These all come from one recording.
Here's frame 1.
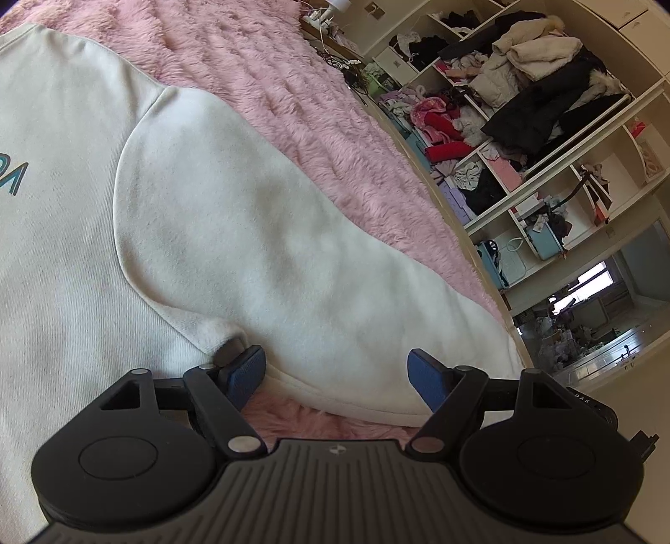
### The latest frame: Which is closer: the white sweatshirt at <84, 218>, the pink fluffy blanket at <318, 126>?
The white sweatshirt sits closer.

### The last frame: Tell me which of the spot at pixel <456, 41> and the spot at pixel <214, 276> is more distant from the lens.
The spot at pixel <456, 41> is more distant.

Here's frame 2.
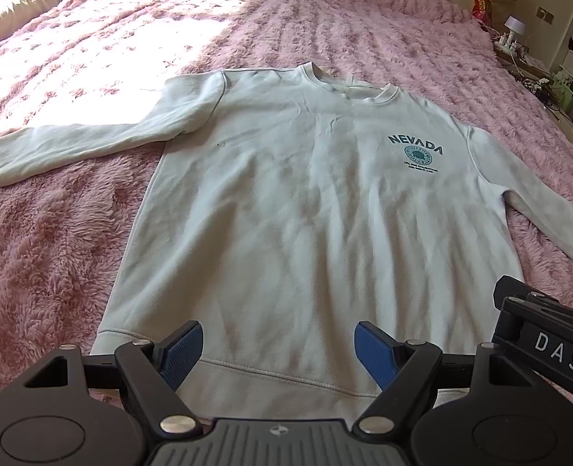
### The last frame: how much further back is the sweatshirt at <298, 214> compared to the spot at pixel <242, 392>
Around 0.4 feet deeper.

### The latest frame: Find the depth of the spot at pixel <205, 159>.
The depth is 1.3 feet.

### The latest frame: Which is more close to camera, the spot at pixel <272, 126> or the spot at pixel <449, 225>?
That would be the spot at pixel <449, 225>.

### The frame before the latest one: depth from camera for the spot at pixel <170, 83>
0.7 feet from the camera.

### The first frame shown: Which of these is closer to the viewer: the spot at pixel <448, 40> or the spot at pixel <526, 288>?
Going with the spot at pixel <448, 40>.

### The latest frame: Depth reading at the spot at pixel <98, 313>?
I'd say 0.9 feet.

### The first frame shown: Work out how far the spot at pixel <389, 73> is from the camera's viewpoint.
Around 6.9 feet.

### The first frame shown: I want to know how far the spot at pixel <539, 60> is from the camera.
Maybe 4.2 feet.

